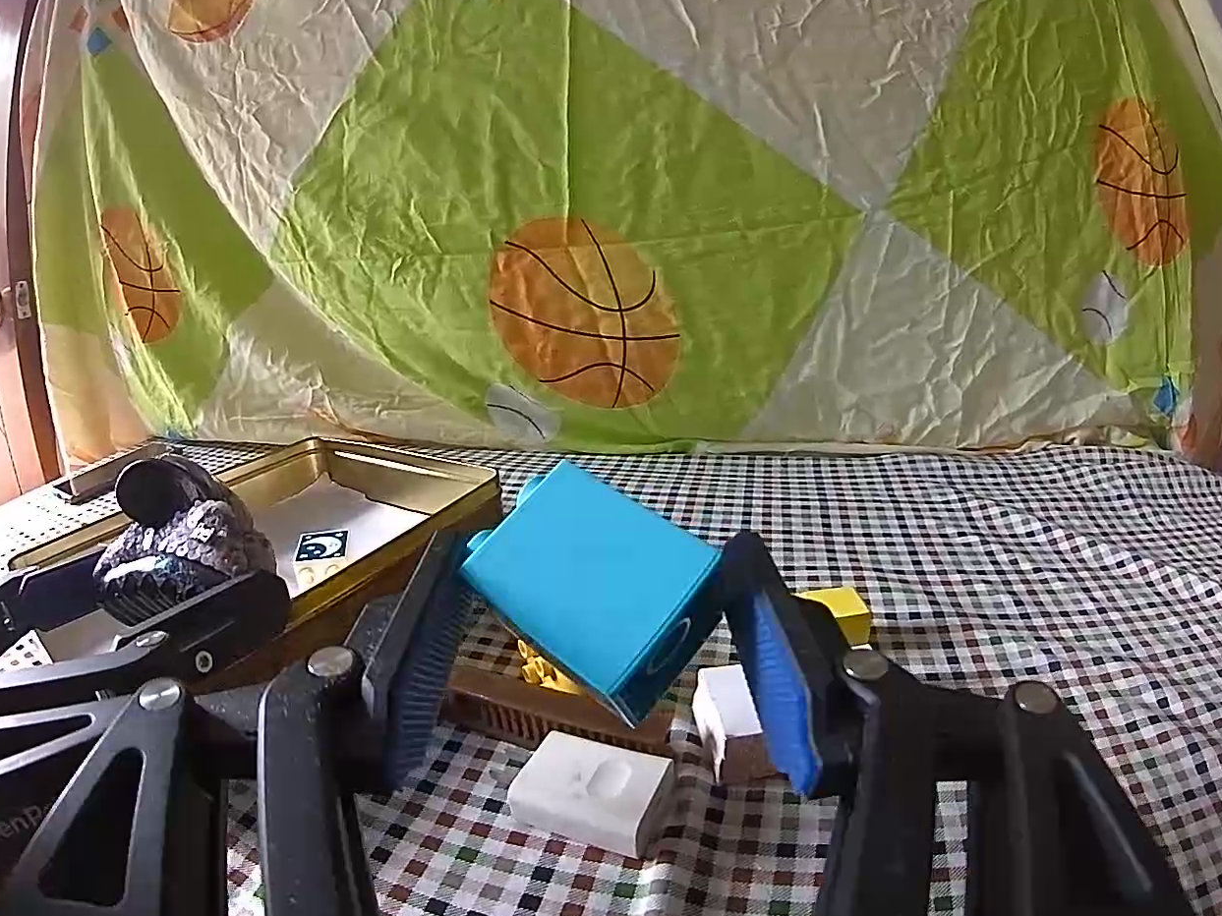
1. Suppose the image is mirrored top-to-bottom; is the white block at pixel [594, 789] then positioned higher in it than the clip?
Yes.
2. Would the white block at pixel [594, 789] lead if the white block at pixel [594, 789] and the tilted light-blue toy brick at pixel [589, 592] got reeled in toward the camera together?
No.
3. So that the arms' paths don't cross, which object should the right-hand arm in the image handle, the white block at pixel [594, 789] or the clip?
The white block.
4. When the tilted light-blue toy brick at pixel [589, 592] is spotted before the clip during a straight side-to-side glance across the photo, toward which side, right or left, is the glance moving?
Left.
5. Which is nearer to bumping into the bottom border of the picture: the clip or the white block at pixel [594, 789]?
The white block.
